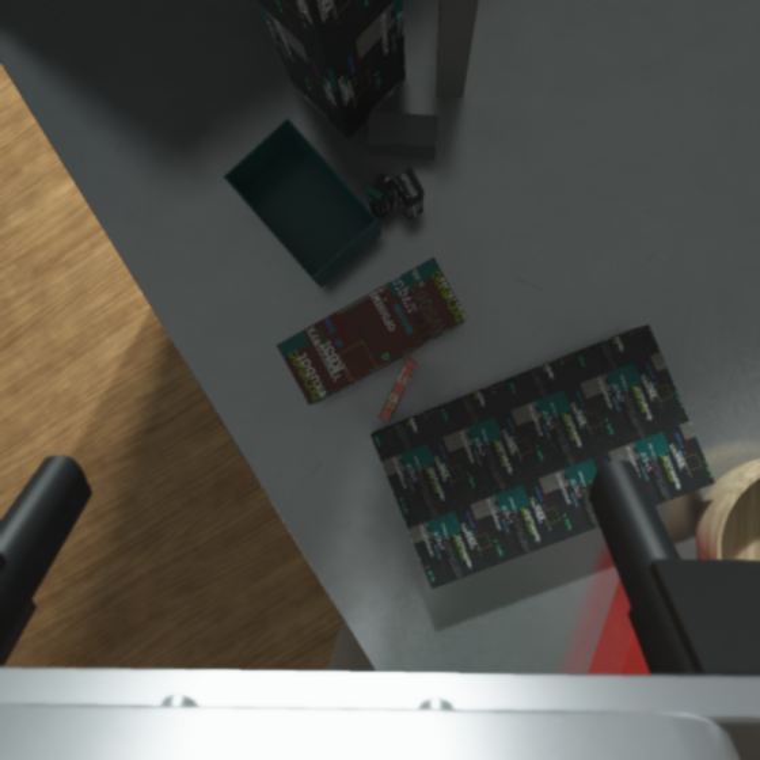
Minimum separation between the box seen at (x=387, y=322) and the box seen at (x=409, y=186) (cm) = 4.9 centimetres
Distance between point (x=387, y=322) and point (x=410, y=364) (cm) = 4.1 centimetres
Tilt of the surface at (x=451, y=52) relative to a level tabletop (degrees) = 90°
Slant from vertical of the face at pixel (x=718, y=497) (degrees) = 7°
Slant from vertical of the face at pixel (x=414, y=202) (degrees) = 1°
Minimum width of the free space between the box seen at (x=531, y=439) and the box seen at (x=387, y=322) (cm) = 4.8 centimetres
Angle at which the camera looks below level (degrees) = 86°
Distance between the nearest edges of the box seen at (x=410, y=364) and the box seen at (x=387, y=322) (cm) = 0.4 centimetres
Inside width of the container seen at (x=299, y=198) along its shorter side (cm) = 7.1 centimetres
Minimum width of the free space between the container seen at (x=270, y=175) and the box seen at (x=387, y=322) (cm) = 3.5 centimetres
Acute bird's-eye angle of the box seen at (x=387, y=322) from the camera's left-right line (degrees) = 29°
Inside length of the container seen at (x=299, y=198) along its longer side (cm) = 11.5 centimetres
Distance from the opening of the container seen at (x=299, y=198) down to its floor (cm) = 4.3 centimetres
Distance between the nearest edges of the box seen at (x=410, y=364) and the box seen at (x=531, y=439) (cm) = 0.4 centimetres
